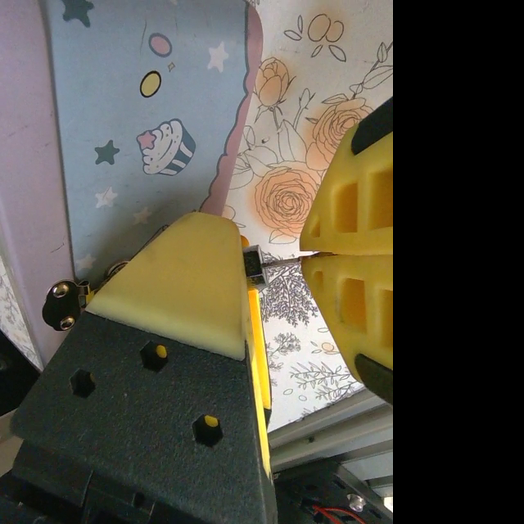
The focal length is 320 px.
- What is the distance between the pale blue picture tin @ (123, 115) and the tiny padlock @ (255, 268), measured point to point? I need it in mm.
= 50
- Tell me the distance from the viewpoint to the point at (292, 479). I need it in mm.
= 290
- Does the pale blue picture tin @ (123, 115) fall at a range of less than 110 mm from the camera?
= Yes.
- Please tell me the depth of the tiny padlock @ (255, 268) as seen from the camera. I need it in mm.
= 87
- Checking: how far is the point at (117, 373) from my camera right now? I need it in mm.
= 66
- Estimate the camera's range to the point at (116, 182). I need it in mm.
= 81
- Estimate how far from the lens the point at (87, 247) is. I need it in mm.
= 87
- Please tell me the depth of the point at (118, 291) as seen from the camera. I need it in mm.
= 69
